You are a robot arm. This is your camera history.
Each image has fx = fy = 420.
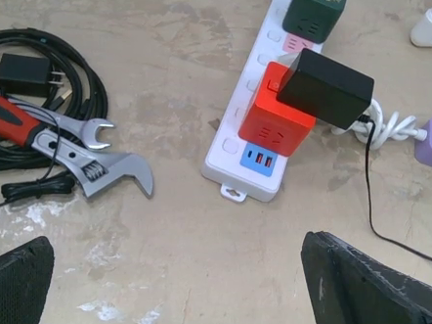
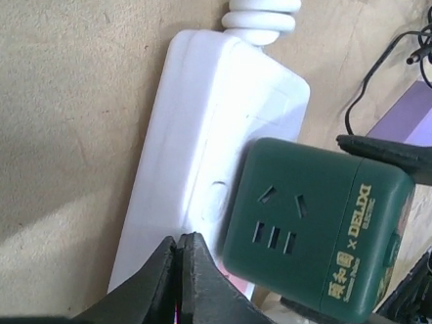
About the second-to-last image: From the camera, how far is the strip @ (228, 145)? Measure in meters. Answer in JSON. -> {"estimate_m": 0.424}
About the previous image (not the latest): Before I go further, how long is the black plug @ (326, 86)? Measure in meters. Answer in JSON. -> {"estimate_m": 0.074}
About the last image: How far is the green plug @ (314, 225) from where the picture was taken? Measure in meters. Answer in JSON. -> {"estimate_m": 0.145}
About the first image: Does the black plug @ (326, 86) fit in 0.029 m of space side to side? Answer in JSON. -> {"estimate": false}
